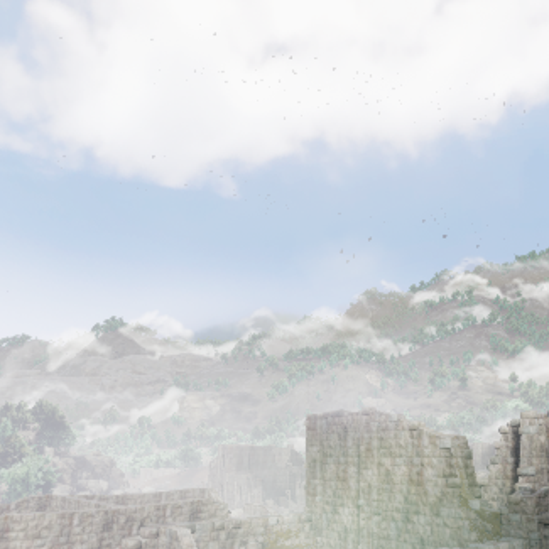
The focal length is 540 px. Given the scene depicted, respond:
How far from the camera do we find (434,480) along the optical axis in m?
25.4

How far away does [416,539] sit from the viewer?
25.5m

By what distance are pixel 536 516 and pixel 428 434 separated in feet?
22.6

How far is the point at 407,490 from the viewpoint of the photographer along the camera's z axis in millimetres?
26669

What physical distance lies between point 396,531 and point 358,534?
289cm

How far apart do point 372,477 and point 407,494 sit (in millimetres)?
2374

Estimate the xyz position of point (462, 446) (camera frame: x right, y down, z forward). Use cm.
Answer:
(973, 909, 2583)

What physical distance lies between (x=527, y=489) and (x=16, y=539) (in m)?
23.9

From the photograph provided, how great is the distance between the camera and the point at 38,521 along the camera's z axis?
88.6 feet

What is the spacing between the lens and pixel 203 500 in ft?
106

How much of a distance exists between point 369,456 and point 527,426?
33.4 ft

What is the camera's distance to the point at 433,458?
84.8 ft

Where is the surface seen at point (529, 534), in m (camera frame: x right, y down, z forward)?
(10.83, 11.18, 20.49)

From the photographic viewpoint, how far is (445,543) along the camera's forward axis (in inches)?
949

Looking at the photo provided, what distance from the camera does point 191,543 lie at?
82.2 ft

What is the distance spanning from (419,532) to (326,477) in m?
7.69

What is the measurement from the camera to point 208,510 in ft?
105

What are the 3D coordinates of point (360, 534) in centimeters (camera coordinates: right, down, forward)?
(489, 1468, 2818)
